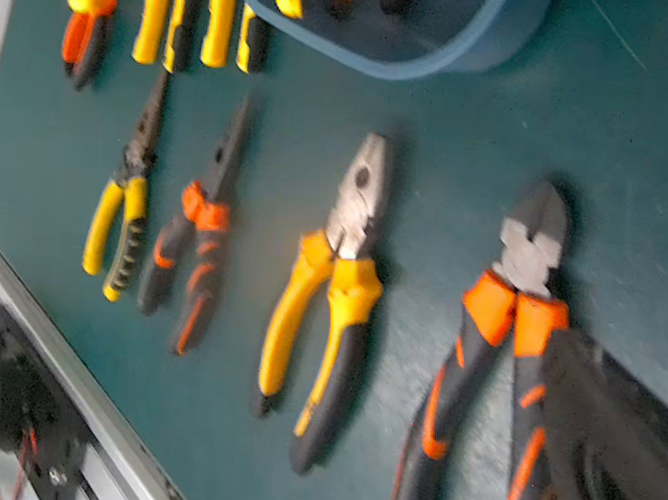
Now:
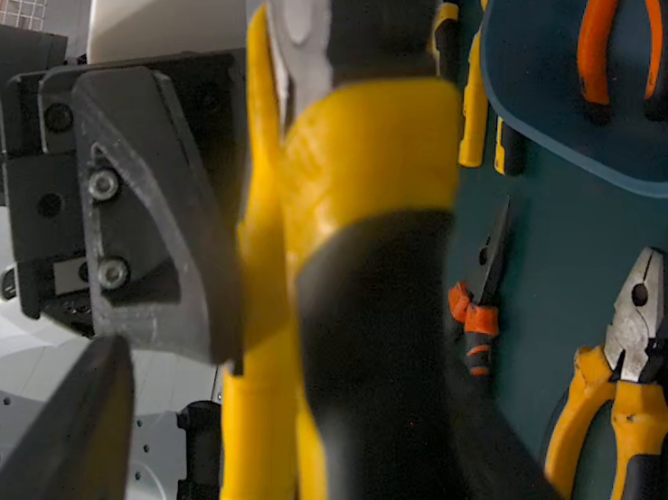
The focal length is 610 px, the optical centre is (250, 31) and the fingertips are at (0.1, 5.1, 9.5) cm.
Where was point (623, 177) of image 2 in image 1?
[360, 59]
